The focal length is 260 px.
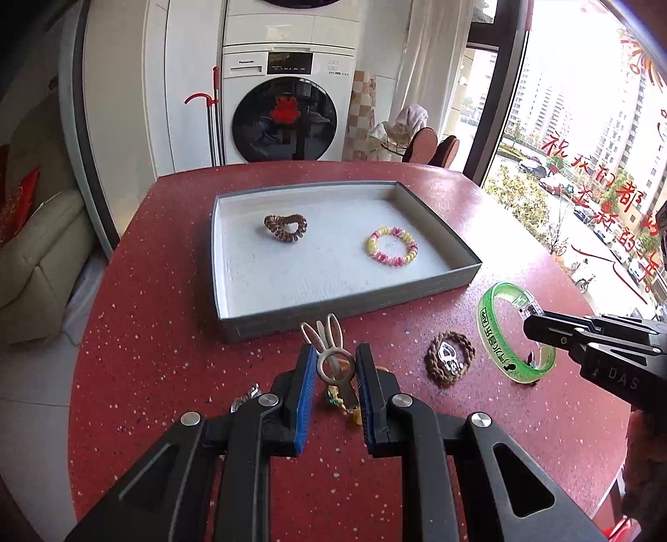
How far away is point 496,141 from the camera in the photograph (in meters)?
0.853

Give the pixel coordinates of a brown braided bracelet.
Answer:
(449, 362)

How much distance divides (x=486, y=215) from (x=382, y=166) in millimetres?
255

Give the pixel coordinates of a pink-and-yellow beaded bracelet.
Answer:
(393,246)

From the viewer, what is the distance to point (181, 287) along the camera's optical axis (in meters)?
0.247

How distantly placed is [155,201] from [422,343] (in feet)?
1.557

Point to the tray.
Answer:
(332, 297)

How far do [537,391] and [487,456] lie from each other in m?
0.251

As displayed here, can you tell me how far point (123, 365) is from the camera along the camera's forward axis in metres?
0.174

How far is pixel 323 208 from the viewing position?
1.208 feet

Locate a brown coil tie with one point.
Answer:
(287, 227)

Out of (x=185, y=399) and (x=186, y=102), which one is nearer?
(x=185, y=399)

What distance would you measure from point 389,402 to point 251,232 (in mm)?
288

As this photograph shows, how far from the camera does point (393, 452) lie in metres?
0.063

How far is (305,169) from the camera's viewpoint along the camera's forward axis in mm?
478

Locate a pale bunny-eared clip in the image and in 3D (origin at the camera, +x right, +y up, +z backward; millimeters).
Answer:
(329, 355), at (-3, -34, -122)

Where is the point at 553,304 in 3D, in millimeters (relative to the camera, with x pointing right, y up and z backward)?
(342, -30, -298)

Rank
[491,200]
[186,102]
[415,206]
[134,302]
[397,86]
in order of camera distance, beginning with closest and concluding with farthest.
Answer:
1. [134,302]
2. [415,206]
3. [491,200]
4. [186,102]
5. [397,86]

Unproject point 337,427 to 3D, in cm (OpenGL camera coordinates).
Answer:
(0.1, -10.8, -17.4)

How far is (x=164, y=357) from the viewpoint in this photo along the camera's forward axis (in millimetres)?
191

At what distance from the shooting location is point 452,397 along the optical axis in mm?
198

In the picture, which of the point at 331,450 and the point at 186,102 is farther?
the point at 186,102

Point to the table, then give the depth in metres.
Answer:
[146,375], 0.174 metres
